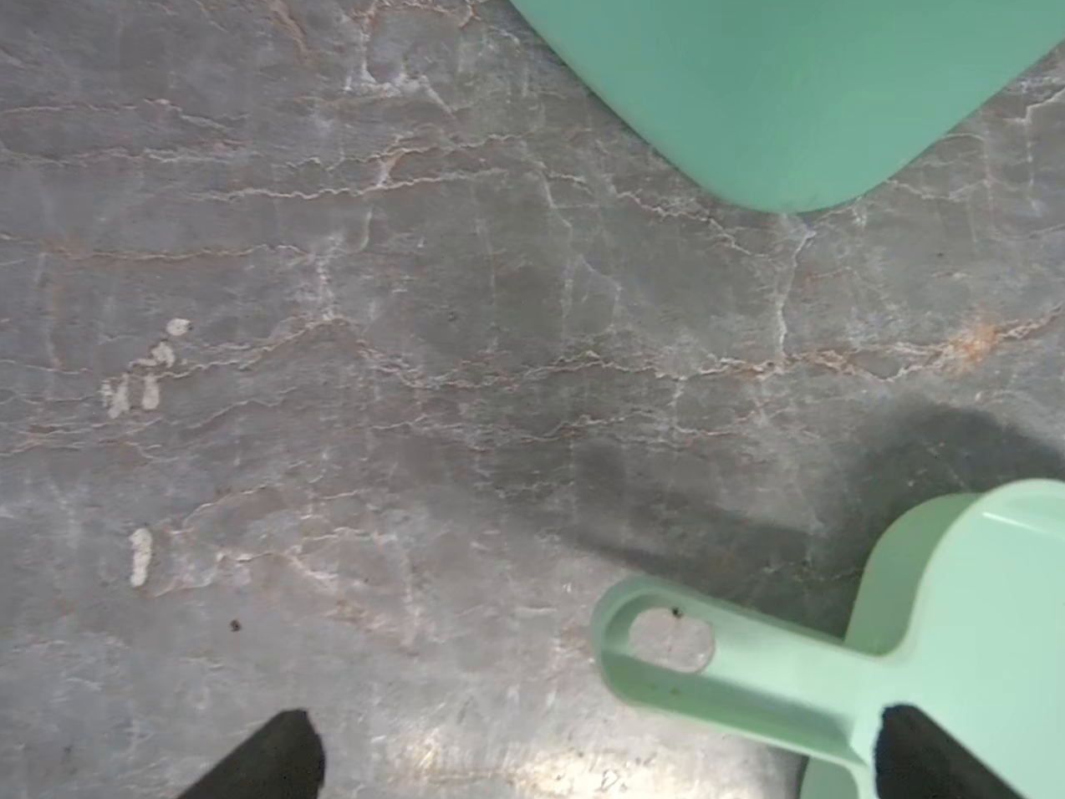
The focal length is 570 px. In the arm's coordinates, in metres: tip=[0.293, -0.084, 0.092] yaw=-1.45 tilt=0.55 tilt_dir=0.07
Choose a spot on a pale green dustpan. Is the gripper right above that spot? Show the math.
Pale green dustpan: pixel (1051, 618)
Where the gripper would land: (570, 622)
Offset right in the image ≈ 0.151 m
Offset up in the image ≈ 0.000 m
Image right, in the arm's axes = (cos(yaw), sin(yaw)) = (cos(-1.45), sin(-1.45)) = (0.121, -0.993)
Image up, in the arm's axes = (-sin(yaw), cos(yaw)) = (0.993, 0.121)
Move = offset right * image right + offset up * image up = 0.151 * (0.121, -0.993) + 0.000 * (0.993, 0.121) = (0.018, -0.150) m
Target = tip + move = (0.293, -0.084) + (0.018, -0.150) = (0.311, -0.234) m
Distance to move = sqrt(0.018^2 + (-0.150)^2) = 0.151 m
Lined up (within 0.02 m)? 0.151 >= 0.02, so no
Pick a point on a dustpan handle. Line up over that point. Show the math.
Dustpan handle: pixel (777, 680)
Where the gripper would land: (570, 622)
Offset right in the image ≈ 0.053 m
Offset up in the image ≈ -0.006 m
Image right, in the arm's axes = (cos(yaw), sin(yaw)) = (cos(-1.45), sin(-1.45)) = (0.121, -0.993)
Image up, in the arm's axes = (-sin(yaw), cos(yaw)) = (0.993, 0.121)
Move = offset right * image right + offset up * image up = 0.053 * (0.121, -0.993) + (-0.006) * (0.993, 0.121) = (0.000, -0.053) m
Target = tip + move = (0.293, -0.084) + (0.000, -0.053) = (0.293, -0.137) m
Distance to move = sqrt(0.000^2 + (-0.053)^2) = 0.053 m
Lined up before moving (within 0.02 m)? 0.053 >= 0.02, so no
